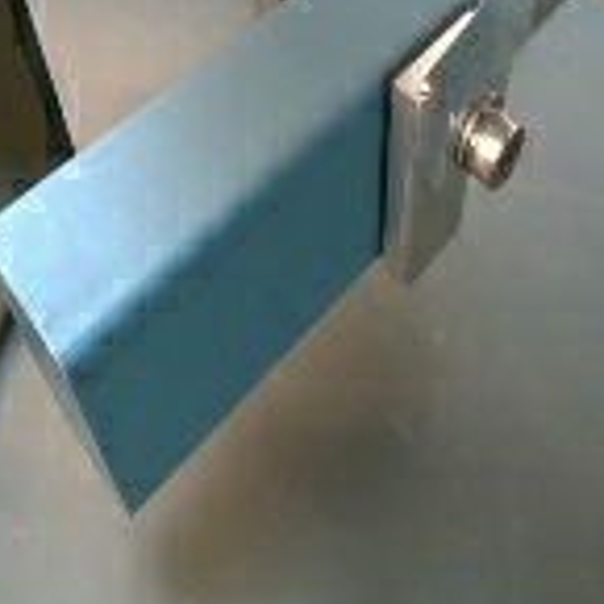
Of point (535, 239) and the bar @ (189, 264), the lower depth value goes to the bar @ (189, 264).
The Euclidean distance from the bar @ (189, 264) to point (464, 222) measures 13.1 cm.
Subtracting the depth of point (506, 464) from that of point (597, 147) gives 5.1 cm.
